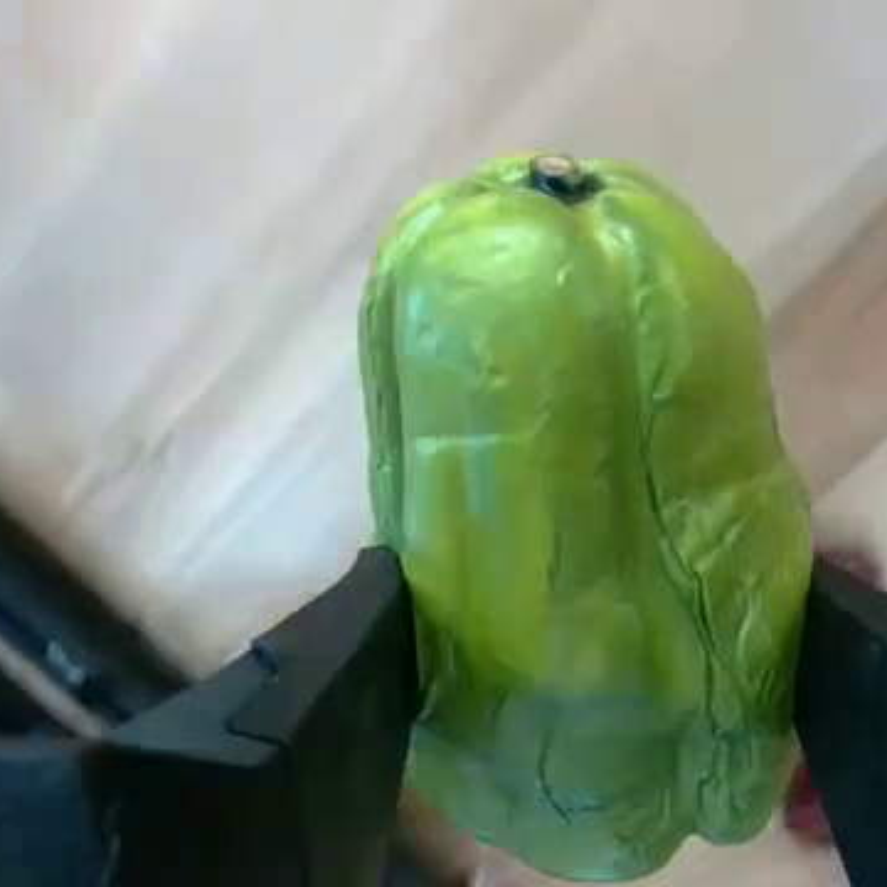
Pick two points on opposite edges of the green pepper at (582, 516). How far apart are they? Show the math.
Physical span ≈ 5.3 cm
Opposite edges: (374, 538), (806, 494)
Apparent span = √((806 − 374)² + (538 − 494)²) = 434 px
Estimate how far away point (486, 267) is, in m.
0.081
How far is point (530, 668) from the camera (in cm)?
8.9
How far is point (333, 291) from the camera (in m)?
0.201
